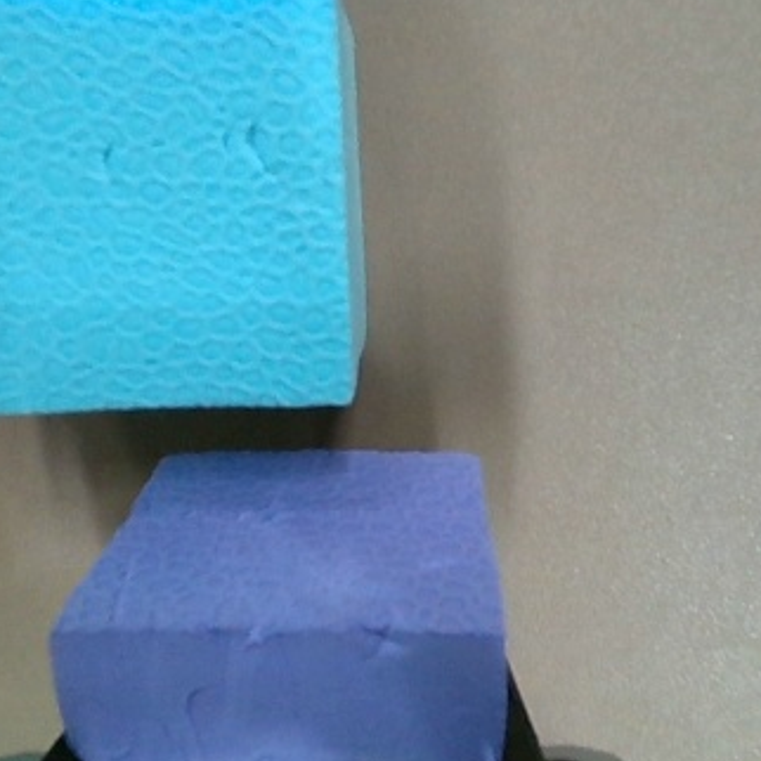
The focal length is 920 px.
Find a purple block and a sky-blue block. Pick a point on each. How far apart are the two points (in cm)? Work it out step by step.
Purple block: at (280, 644), depth ≈ 10.9 cm
Sky-blue block: at (138, 176), depth ≈ 12.5 cm
Offset across the image ≈ 6.3 cm
Depth offset = 12.5 - 10.9 = 1.6 cm
Total distance = √(offset across the image² + depth offset²) = √(6.3² + 1.6²) = 6.5 cm
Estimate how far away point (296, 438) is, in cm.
19.5
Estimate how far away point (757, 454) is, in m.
0.185
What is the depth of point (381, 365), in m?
0.189
